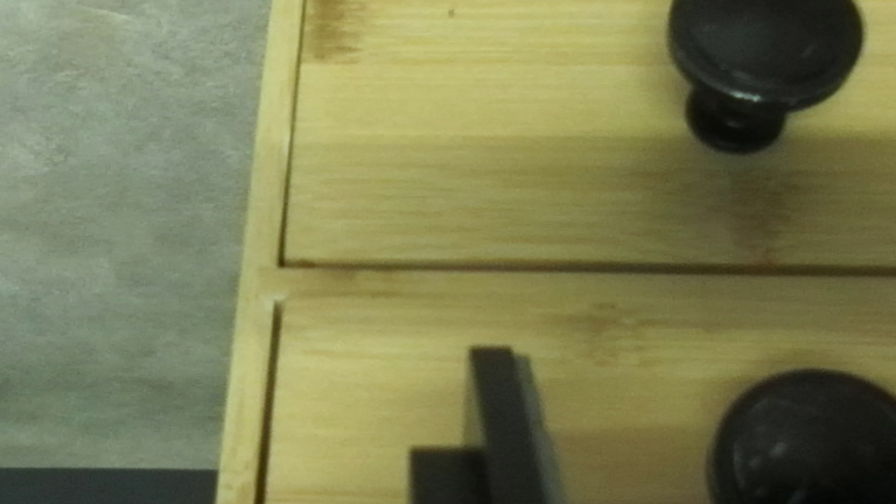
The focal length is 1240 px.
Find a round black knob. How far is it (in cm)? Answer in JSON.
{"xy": [768, 25], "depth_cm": 19.8}
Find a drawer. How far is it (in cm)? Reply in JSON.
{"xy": [495, 152], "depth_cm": 21.7}
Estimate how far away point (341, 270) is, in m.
0.208
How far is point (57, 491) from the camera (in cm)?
58.3
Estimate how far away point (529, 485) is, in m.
0.118
